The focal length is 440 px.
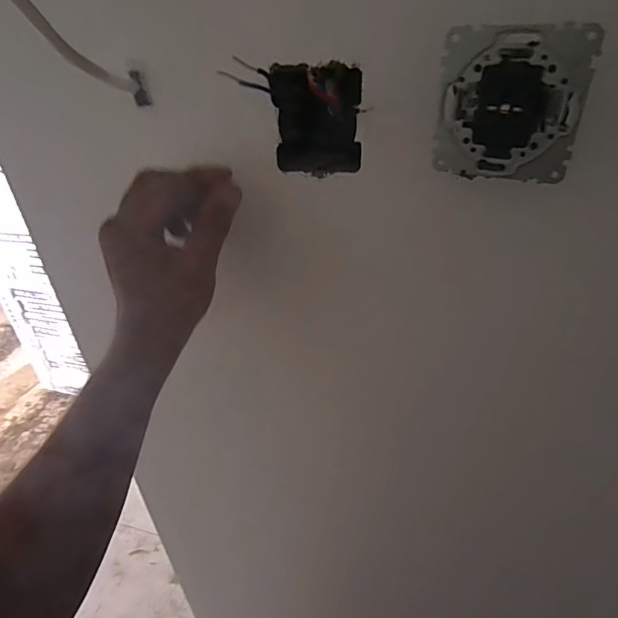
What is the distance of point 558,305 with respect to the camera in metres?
0.69

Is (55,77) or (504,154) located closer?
(504,154)

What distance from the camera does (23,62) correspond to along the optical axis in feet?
1.40

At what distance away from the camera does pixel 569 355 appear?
0.75 m

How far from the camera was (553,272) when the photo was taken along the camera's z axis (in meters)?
0.65

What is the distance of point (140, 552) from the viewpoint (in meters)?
1.65

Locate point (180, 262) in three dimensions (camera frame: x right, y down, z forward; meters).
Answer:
(-0.085, -0.031, 0.296)

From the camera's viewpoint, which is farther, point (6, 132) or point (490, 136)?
point (6, 132)

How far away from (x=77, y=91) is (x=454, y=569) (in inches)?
41.02

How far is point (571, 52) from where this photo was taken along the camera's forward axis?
0.20 m

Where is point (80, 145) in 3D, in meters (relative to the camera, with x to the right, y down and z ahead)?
(-0.242, -0.173, 0.482)

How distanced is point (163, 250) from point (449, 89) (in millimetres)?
196

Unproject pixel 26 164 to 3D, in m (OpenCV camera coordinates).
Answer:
(-0.275, -0.141, 0.443)

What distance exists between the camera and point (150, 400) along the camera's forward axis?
0.32m

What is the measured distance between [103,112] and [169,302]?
1.049 feet

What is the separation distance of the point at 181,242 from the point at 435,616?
978 mm

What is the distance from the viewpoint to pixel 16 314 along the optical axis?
7.623 feet

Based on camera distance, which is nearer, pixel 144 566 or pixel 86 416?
pixel 86 416

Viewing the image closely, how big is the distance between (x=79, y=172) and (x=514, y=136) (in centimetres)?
44.1

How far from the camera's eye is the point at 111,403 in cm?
30.7

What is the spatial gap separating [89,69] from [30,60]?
19.2 cm

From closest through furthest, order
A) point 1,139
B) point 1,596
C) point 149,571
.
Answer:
point 1,596 < point 1,139 < point 149,571

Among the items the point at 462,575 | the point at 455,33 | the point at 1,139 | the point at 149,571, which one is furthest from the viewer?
the point at 149,571
